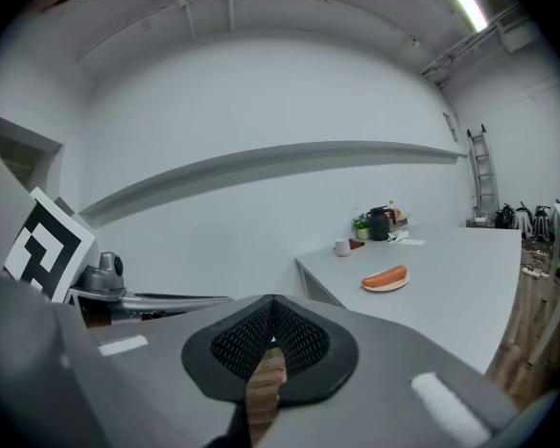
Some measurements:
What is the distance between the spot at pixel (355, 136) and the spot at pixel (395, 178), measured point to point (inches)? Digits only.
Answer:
25.4
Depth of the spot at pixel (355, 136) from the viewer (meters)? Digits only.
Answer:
0.900
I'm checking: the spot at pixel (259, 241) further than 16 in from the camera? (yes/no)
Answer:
Yes
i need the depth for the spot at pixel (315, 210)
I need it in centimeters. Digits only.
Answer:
101.3
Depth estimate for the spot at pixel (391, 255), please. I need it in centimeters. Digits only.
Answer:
60.9
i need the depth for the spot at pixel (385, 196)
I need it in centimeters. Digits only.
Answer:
112.7
